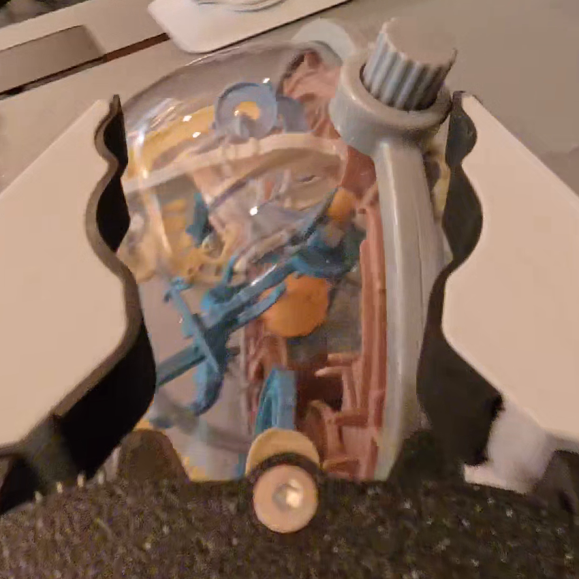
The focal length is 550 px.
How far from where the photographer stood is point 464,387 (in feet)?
0.244

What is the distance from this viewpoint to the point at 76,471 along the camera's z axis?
2.95 inches

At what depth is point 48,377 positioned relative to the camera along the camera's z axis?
71 millimetres

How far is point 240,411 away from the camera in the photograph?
0.541 ft

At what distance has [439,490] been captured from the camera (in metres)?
0.059

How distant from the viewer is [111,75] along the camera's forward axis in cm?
53.2

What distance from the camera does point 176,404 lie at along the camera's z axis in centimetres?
19.6

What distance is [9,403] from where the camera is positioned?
0.227 ft
